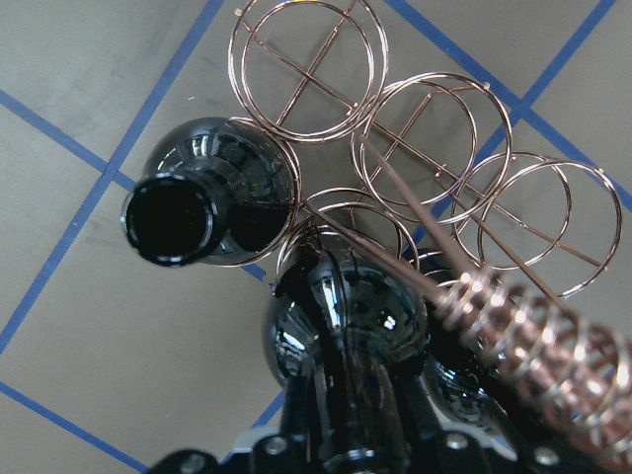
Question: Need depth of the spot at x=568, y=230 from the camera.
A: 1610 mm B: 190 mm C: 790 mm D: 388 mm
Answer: D

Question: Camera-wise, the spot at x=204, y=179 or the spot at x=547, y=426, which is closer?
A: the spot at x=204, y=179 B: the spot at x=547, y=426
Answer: A

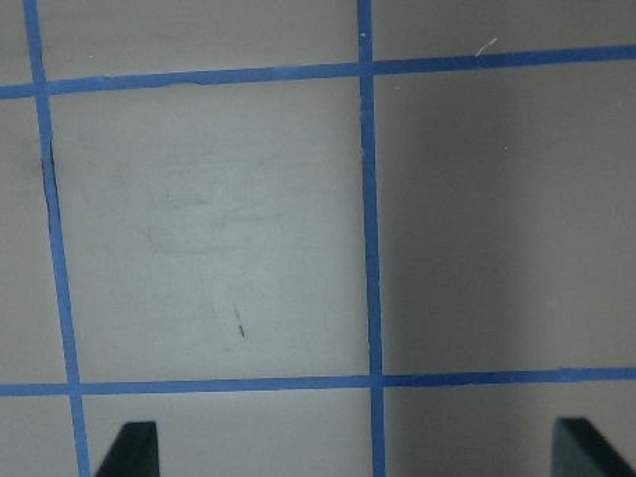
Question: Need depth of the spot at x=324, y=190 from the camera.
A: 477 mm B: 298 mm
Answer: A

